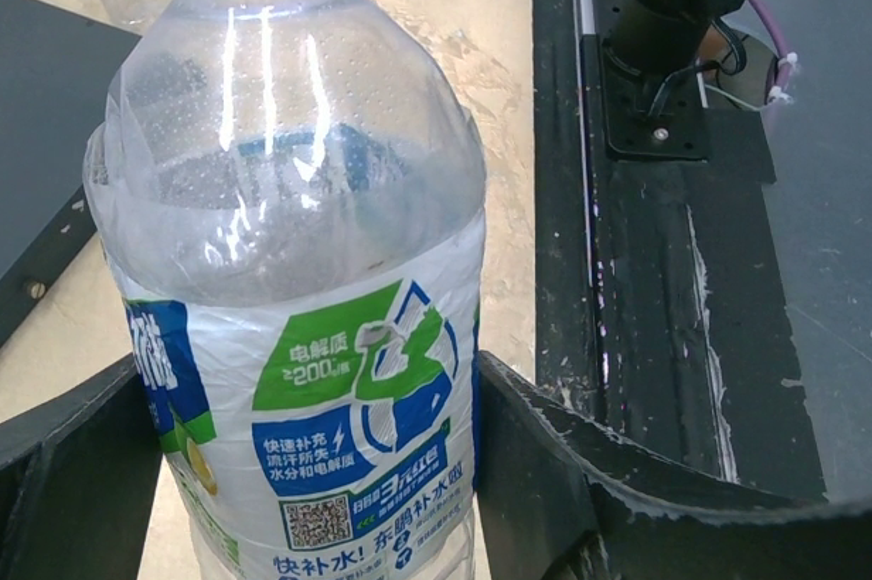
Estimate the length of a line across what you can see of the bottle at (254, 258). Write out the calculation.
True size ≈ 5.8 cm
Opposite edges: (106, 258), (482, 258)
Apparent size = 482 - 106 = 376 px
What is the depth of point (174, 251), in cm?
8.0
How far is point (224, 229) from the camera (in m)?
0.078
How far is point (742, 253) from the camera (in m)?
0.395
